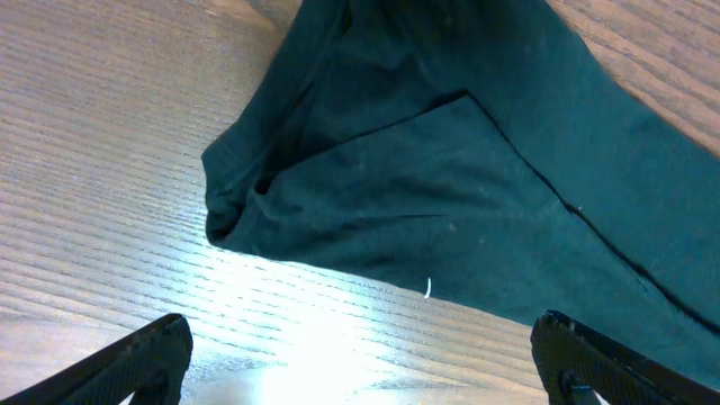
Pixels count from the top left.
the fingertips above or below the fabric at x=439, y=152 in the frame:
below
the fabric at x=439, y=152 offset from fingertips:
right 4.4 cm, up 0.7 cm, forward 12.7 cm
